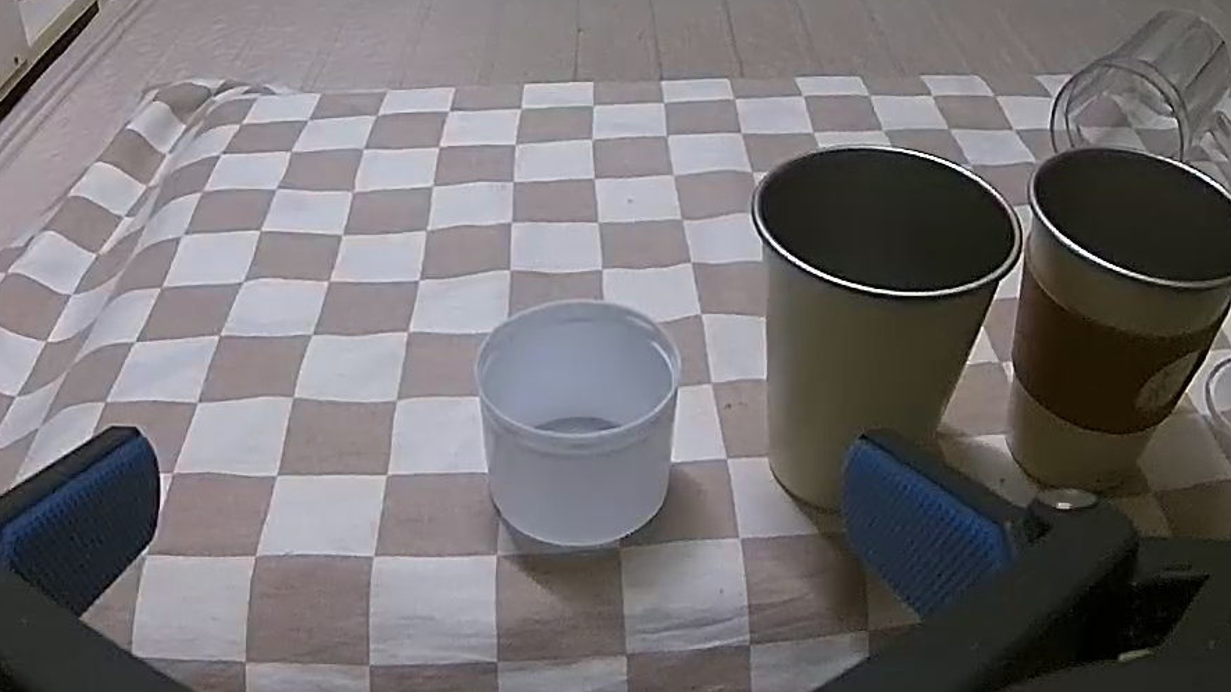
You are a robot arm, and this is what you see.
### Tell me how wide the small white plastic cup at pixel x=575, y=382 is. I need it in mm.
Maybe 58 mm.

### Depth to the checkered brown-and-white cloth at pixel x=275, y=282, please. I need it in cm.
46.1 cm or so.

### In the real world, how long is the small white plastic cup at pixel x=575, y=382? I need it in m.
Somewhere around 0.084 m.

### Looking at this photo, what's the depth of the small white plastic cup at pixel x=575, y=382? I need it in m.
About 0.359 m from the camera.

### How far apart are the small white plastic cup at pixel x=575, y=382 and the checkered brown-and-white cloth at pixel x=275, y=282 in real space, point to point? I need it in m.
0.164 m or so.

